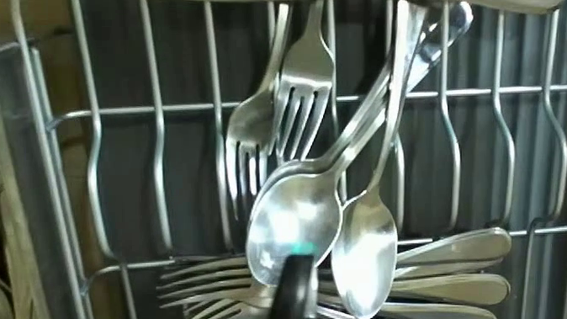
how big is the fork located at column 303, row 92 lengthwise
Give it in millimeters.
82 mm

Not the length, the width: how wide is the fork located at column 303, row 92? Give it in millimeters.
27 mm

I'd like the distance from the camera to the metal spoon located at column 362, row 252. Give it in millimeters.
318 mm

